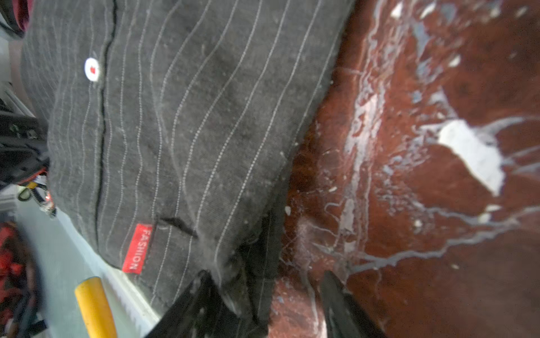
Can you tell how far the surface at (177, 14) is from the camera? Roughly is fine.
about 9 cm
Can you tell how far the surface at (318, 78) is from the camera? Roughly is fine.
about 8 cm
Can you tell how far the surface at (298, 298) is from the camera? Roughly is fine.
about 11 cm
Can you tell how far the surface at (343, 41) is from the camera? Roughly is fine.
about 8 cm
